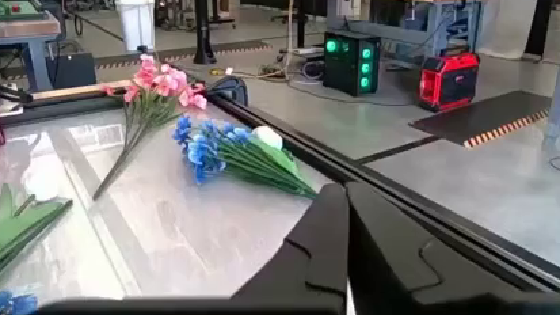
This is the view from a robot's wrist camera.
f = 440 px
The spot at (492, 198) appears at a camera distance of 212.5 cm.
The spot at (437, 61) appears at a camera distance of 316.9 cm.
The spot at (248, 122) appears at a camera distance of 66.3 cm.
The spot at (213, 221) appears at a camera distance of 42.4 cm.
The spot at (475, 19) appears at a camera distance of 340.1 cm.
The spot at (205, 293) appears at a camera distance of 33.5 cm.
